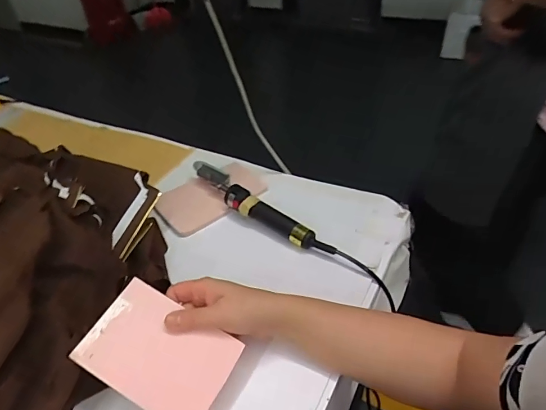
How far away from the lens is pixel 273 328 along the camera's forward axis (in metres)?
0.432

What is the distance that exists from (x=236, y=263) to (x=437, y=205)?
0.646 meters

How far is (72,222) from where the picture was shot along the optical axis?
1.477ft

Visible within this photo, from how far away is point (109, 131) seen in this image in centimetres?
88.0

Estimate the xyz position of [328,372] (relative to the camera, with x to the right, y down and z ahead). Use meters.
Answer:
(0.061, 0.188, 0.442)

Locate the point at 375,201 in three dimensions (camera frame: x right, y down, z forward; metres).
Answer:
(0.168, -0.005, 0.651)

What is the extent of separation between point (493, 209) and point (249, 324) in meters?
0.814

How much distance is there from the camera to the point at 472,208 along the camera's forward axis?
1.006m

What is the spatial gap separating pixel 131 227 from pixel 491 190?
828 millimetres

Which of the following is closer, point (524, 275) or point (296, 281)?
point (296, 281)

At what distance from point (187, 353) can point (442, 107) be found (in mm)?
697

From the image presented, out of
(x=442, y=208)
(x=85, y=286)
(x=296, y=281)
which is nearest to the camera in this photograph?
(x=85, y=286)

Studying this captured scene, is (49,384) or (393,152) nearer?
(49,384)

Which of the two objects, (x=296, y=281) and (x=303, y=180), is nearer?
(x=296, y=281)

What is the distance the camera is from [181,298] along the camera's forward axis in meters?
0.438

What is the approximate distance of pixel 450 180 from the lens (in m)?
0.955

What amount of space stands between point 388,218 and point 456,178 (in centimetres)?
40.5

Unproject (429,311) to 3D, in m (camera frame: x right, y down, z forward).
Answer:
(0.477, 0.326, 1.222)

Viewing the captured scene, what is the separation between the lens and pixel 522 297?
3.730 ft

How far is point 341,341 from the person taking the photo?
1.429 ft

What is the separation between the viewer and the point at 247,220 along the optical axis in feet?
2.044

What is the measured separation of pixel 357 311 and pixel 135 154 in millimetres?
604

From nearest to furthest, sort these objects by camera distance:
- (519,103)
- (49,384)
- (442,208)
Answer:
(49,384), (519,103), (442,208)
